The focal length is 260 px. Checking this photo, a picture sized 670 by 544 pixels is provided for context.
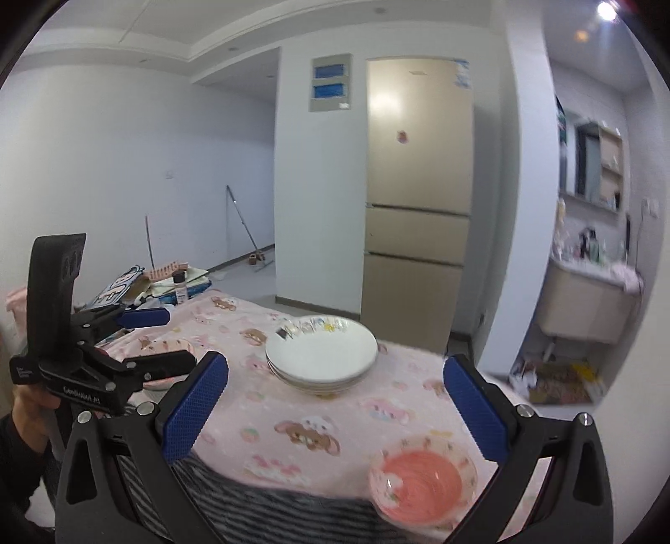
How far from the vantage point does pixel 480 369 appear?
4.426ft

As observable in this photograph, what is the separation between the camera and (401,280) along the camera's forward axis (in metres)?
1.30

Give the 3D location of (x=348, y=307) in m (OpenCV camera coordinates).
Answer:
(0.123, 0.236, 2.122)

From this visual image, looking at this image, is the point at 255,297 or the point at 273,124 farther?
the point at 273,124

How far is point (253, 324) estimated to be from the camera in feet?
1.97

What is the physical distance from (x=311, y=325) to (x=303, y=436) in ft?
0.86

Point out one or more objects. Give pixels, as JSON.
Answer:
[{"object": "striped cloth", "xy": [260, 502]}]

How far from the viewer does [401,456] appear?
252mm

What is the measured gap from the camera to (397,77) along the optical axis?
953 mm

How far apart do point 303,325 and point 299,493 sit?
0.36 m

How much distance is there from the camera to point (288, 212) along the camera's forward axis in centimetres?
204.8

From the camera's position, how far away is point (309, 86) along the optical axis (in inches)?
63.04

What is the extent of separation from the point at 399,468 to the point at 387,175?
3.907 feet

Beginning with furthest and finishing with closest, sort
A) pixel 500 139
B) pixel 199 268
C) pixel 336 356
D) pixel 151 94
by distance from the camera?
pixel 199 268
pixel 151 94
pixel 500 139
pixel 336 356

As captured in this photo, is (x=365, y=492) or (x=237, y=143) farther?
(x=237, y=143)

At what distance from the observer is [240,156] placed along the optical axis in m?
3.05

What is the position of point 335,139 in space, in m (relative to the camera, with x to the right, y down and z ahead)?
(0.014, -1.025, 1.696)

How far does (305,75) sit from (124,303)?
2016 mm
